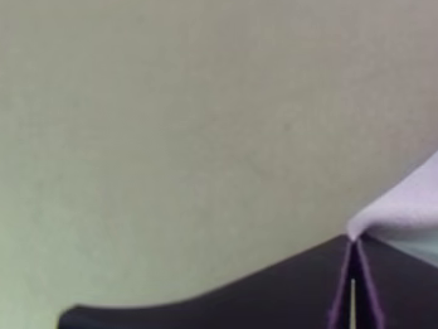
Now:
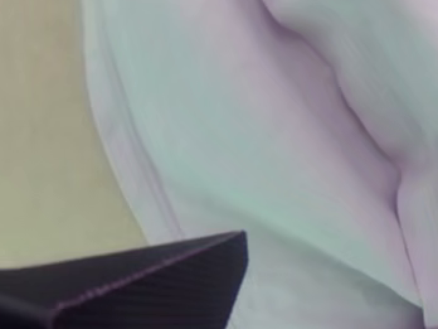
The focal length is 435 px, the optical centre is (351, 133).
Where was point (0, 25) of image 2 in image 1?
out of view
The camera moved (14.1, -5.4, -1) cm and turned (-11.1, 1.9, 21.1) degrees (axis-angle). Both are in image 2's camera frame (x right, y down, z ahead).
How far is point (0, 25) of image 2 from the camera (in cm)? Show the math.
In image 1: out of view, so can't triangulate
Estimated depth ≈ 15.5 cm
